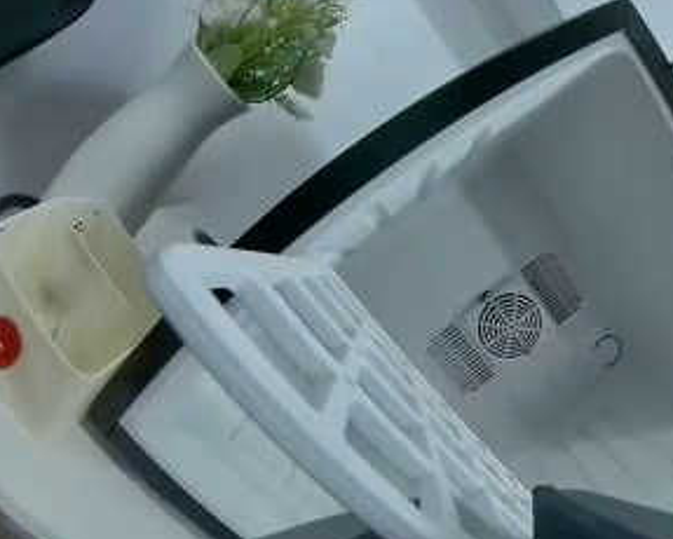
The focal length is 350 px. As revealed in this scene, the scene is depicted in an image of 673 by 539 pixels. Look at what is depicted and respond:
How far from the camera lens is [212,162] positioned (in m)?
0.641

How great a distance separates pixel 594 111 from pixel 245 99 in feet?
0.900

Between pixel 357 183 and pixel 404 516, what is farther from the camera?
pixel 357 183

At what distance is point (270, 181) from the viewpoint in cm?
64.9

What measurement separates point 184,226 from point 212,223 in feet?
0.171

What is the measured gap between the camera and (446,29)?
58.6 centimetres

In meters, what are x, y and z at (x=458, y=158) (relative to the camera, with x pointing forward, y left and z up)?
(0.229, -0.077, 0.078)

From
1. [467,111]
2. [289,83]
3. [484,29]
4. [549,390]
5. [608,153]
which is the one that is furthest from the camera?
[484,29]

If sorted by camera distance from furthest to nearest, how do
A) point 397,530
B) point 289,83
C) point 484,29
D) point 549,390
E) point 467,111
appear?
point 484,29
point 549,390
point 289,83
point 467,111
point 397,530

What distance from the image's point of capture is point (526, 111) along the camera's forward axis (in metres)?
0.200

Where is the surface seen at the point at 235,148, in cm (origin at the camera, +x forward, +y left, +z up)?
(63.4, 17.6, 20.3)

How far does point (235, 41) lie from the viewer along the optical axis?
0.265 m

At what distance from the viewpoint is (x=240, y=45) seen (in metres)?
0.264

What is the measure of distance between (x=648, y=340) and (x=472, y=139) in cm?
32.9

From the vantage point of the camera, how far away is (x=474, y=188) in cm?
36.8

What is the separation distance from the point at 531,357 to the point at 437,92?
33.0cm

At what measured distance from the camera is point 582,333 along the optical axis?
353mm

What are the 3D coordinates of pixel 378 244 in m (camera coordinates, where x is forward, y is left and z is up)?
(0.394, -0.045, 0.027)

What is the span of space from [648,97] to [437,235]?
0.820ft

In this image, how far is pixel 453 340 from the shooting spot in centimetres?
38.6

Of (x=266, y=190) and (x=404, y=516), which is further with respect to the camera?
(x=266, y=190)

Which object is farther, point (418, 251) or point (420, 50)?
point (420, 50)

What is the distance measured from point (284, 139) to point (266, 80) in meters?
0.348
